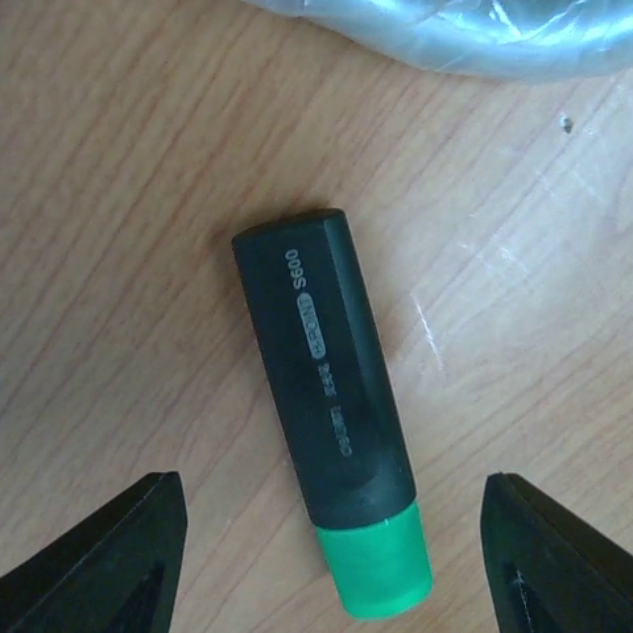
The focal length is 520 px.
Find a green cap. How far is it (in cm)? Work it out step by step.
Location: (376, 567)
Endpoints: (334, 577), (427, 553)
Size in pixels = √((427 - 334)² + (577 - 553)²) = 96 px
Real size ≈ 2.4 cm
Distance = focal length · real size / size in pixels = 520 · 2.4 / 96 = 13.0 cm
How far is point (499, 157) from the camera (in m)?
0.110
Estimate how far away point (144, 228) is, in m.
0.107
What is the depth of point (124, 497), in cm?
8.0
